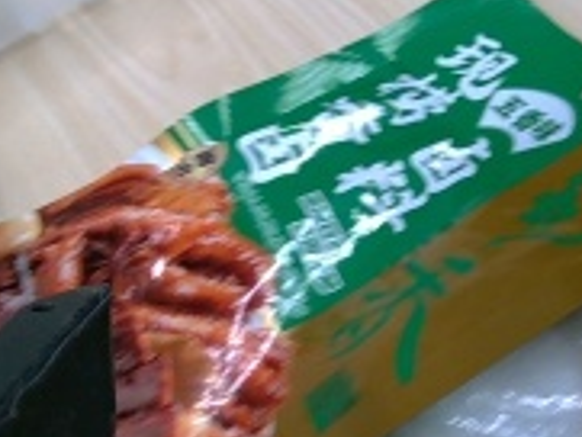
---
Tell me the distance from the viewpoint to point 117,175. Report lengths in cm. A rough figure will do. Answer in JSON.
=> {"estimate_cm": 26}
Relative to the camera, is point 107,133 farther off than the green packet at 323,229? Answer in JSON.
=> {"estimate": true}
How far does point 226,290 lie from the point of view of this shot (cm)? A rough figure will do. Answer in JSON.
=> {"estimate_cm": 21}
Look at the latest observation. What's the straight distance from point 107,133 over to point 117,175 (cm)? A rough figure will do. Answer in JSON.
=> {"estimate_cm": 3}
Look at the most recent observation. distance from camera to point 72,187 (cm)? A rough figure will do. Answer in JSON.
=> {"estimate_cm": 27}
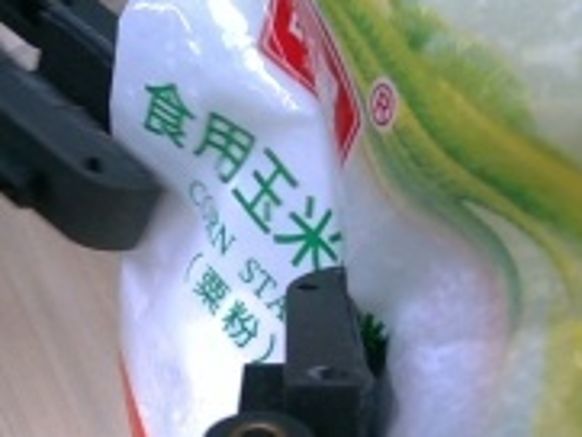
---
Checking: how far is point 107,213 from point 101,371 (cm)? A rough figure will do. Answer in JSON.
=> {"estimate_cm": 12}
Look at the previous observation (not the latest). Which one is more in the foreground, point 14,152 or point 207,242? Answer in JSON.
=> {"estimate": "point 207,242"}
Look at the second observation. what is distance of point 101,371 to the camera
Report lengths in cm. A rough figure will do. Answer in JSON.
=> {"estimate_cm": 22}
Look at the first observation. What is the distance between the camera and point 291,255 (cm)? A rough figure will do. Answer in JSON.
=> {"estimate_cm": 22}
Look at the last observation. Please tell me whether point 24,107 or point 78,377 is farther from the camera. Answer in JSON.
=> {"estimate": "point 78,377"}
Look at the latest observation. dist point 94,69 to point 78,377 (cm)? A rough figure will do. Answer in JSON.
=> {"estimate_cm": 11}
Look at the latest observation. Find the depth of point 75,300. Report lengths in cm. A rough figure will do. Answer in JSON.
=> {"estimate_cm": 24}
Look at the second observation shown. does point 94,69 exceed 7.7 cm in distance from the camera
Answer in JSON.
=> {"estimate": true}
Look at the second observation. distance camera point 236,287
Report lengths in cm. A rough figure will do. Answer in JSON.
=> {"estimate_cm": 14}
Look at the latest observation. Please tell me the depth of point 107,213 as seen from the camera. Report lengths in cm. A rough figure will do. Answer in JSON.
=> {"estimate_cm": 11}
